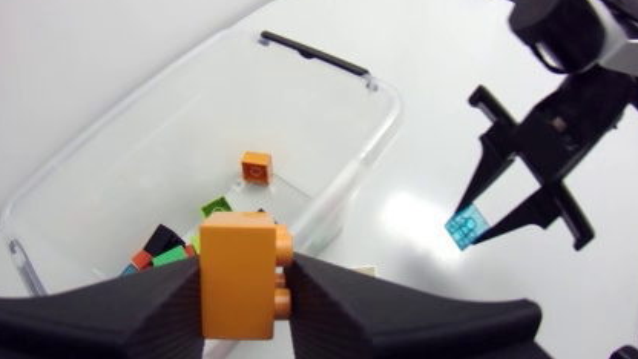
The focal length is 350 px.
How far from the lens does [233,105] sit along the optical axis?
346 mm

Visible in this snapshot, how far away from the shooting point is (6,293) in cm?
30.3

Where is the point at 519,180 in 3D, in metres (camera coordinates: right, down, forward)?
(0.279, 0.003, 0.424)

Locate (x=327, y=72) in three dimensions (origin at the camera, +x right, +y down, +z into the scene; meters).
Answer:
(0.009, -0.086, 0.273)

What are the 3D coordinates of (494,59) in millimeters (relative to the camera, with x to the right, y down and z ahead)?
(347, -220, 579)

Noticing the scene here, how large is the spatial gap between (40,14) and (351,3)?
592 mm

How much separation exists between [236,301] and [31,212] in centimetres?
22.4

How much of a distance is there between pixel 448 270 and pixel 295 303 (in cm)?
30.7

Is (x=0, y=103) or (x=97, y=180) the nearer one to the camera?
(x=97, y=180)

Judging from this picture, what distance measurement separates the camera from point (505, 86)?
533 mm

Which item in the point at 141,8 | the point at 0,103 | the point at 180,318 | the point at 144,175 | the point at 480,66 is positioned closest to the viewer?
the point at 180,318

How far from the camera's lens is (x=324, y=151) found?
346 millimetres

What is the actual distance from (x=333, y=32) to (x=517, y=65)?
1.212 ft

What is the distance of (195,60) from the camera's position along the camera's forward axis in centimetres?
28.2

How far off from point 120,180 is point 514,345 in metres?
0.302

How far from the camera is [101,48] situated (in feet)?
1.387

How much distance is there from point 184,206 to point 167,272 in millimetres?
290

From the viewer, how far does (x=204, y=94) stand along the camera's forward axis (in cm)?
30.7

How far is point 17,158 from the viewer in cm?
36.9

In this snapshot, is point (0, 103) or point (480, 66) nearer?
point (0, 103)

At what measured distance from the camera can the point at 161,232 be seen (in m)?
0.302

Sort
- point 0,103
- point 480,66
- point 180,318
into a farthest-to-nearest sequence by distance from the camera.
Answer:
point 480,66
point 0,103
point 180,318

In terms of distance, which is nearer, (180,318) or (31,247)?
(180,318)
